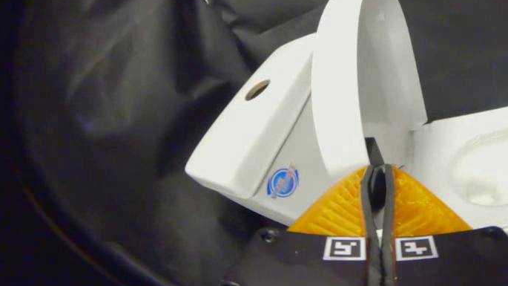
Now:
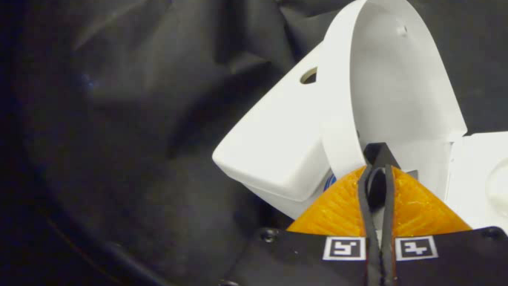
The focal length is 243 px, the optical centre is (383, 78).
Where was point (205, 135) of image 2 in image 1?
[180, 154]
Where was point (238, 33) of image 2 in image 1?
[197, 60]
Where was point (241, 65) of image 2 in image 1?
[202, 90]
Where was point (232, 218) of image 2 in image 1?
[217, 220]
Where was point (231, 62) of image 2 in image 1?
[192, 89]
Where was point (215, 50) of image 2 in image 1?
[175, 81]
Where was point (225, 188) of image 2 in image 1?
[207, 196]
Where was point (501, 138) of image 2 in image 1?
[463, 123]
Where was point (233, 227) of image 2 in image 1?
[223, 234]
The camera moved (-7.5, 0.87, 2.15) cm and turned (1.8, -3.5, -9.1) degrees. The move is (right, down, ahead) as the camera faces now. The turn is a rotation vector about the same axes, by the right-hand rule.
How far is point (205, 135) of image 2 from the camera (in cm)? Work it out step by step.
Same point in image 1: (180, 154)
Lens distortion: too large to triangulate
Depth: about 27.6 cm
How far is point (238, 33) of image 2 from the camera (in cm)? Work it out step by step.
Same point in image 1: (197, 60)
Lens distortion: too large to triangulate
Depth: about 38.7 cm
